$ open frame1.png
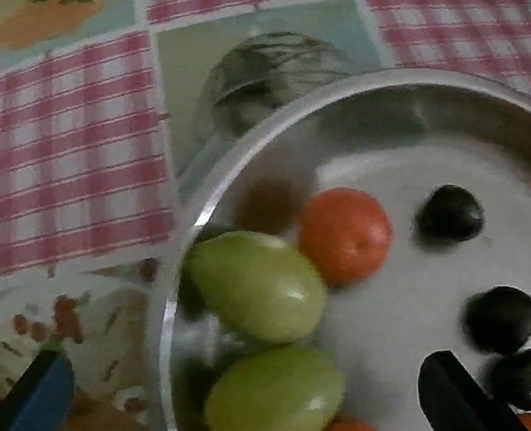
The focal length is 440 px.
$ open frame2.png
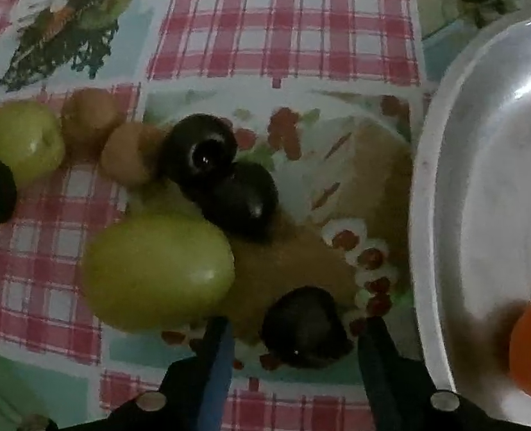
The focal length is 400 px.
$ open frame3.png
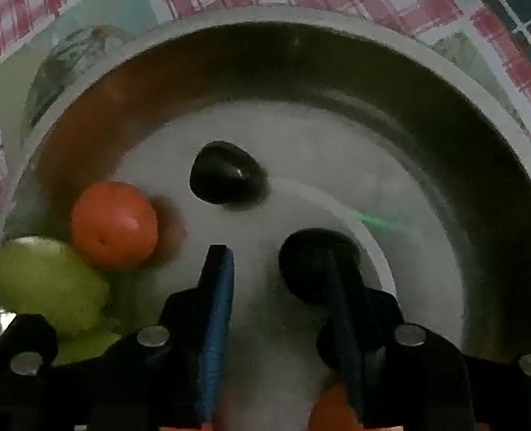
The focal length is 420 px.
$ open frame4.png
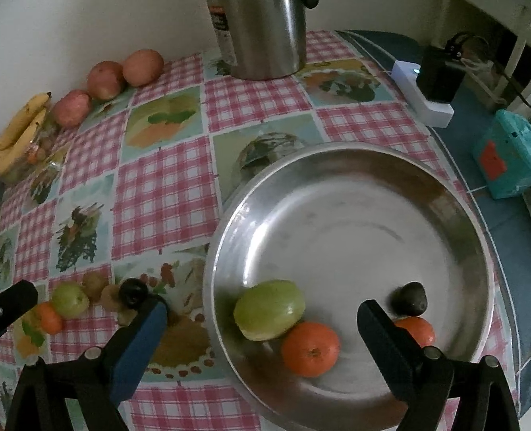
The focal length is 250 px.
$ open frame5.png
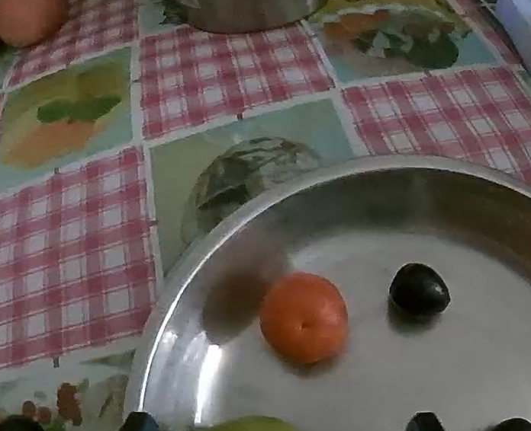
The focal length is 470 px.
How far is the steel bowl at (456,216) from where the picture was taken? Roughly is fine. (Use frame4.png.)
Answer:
16 centimetres
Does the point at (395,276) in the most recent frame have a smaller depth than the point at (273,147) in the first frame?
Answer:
no
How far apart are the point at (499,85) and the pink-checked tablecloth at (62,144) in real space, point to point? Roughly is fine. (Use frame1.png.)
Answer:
21 centimetres
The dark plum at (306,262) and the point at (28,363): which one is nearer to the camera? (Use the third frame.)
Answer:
the point at (28,363)
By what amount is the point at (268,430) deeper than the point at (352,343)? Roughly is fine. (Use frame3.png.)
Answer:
8 centimetres
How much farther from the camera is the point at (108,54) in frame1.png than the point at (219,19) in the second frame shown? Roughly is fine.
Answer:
4 centimetres
